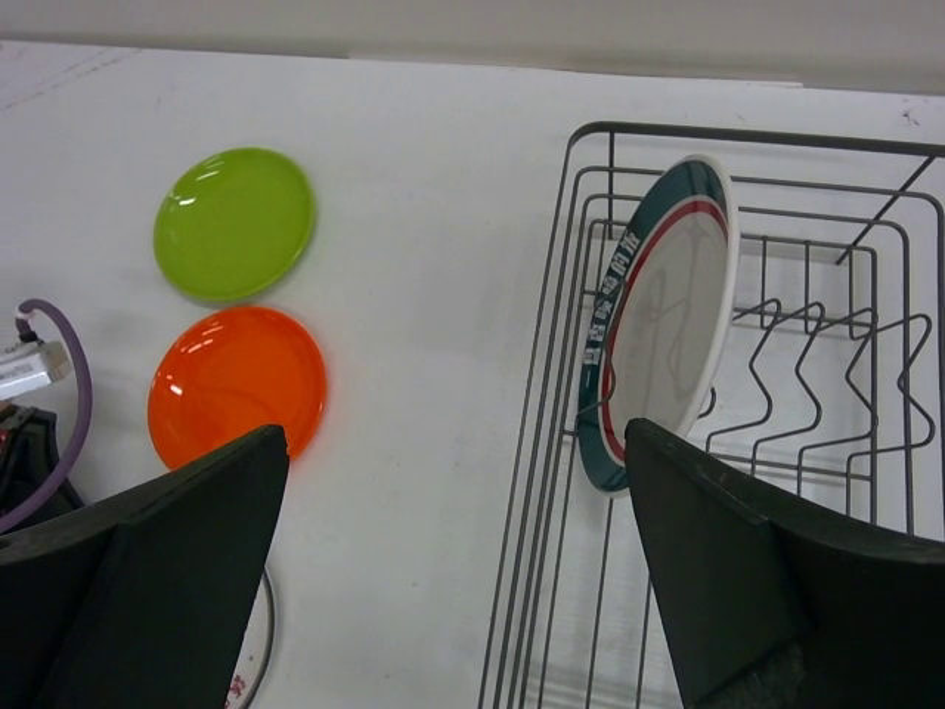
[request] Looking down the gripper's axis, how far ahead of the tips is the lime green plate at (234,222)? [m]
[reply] 0.35 m more.
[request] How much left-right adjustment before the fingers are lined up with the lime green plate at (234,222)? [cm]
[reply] From here, 21 cm left.
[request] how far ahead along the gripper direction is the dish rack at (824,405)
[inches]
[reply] Approximately 6 in.
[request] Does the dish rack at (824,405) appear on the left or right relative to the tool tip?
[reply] Right.
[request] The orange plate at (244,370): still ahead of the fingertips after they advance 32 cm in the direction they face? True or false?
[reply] false
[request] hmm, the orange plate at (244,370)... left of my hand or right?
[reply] left
